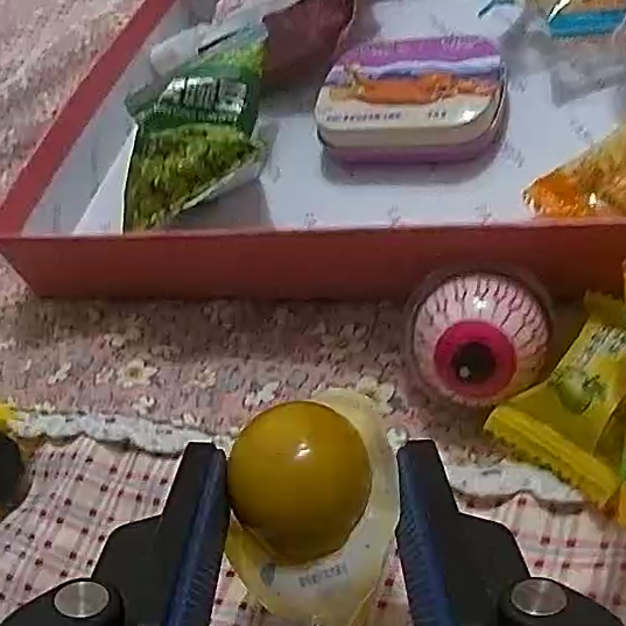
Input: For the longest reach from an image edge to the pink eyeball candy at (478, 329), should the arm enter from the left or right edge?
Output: left
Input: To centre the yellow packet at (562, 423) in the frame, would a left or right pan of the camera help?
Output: right
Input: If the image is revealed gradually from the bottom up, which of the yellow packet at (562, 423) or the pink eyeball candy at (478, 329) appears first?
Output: the yellow packet
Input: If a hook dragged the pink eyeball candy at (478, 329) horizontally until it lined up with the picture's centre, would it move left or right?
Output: left
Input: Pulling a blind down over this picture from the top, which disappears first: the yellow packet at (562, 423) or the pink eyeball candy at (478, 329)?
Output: the pink eyeball candy
